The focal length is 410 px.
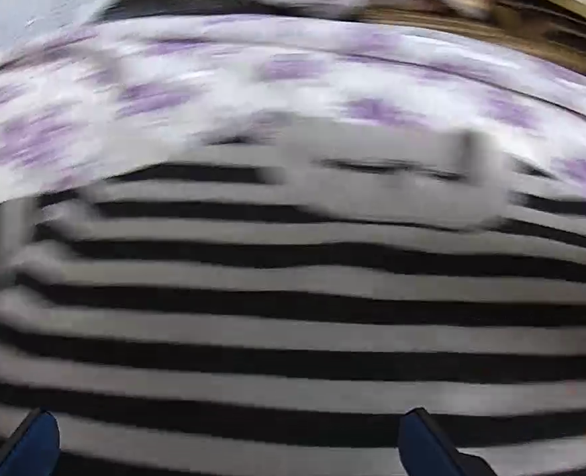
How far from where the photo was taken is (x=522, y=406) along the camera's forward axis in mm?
145

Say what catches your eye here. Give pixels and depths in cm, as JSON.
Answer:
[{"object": "purple-flowered bedsheet", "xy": [166, 86], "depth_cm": 27.0}]

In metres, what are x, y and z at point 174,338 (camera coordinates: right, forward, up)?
(-0.049, 0.162, -0.041)

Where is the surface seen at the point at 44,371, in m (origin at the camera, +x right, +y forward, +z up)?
(-0.104, 0.145, -0.055)

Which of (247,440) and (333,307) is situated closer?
(247,440)

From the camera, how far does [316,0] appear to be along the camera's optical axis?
0.405 meters

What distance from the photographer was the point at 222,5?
406 millimetres

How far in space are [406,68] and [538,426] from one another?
0.243 metres

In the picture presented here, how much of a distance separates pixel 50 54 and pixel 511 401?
1.496 ft

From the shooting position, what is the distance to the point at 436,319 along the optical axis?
17.3 cm

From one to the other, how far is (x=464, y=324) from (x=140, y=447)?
144 mm

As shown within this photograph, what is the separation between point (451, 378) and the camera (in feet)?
0.504

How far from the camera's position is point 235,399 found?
0.475 ft

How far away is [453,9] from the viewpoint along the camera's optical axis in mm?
410

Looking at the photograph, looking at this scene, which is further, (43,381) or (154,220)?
(154,220)

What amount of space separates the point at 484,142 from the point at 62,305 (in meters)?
0.259

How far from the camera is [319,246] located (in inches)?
7.79

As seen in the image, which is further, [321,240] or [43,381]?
[321,240]
